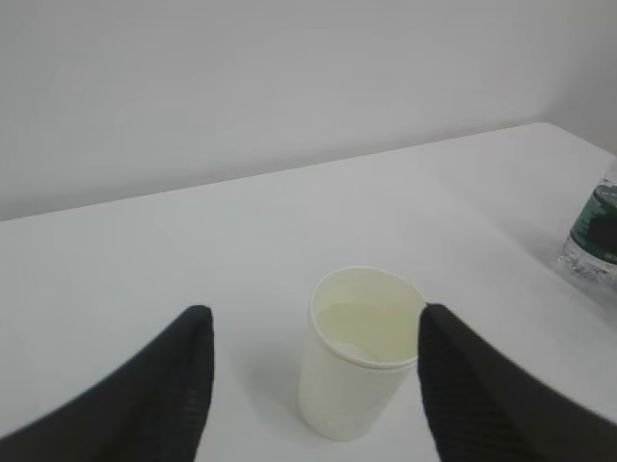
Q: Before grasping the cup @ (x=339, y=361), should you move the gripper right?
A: Yes.
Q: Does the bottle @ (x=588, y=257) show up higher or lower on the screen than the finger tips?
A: Higher.
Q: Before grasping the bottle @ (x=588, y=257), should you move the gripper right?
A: Yes.
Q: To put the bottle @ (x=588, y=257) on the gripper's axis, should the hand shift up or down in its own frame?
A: Down.
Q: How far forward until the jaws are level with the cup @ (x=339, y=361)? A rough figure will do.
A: ~10 cm.
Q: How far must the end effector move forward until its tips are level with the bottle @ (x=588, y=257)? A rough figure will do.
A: ~31 cm.
